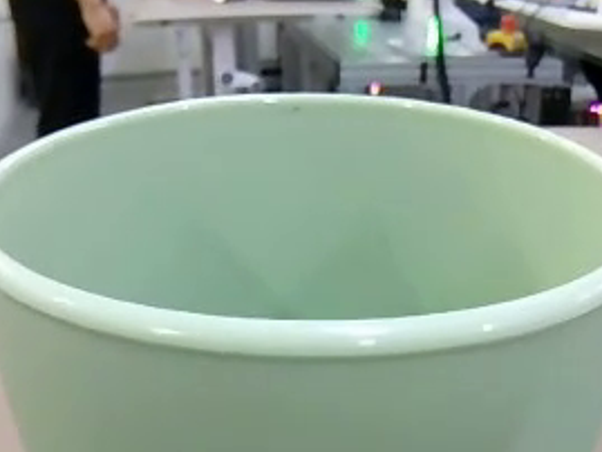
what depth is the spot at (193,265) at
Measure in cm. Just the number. 12.7
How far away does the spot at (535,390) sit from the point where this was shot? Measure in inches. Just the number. 2.7
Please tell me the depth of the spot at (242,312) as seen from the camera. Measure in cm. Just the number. 13.2
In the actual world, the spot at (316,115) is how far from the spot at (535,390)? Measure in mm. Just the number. 69
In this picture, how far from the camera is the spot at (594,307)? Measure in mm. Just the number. 69
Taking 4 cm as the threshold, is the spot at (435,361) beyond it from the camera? yes
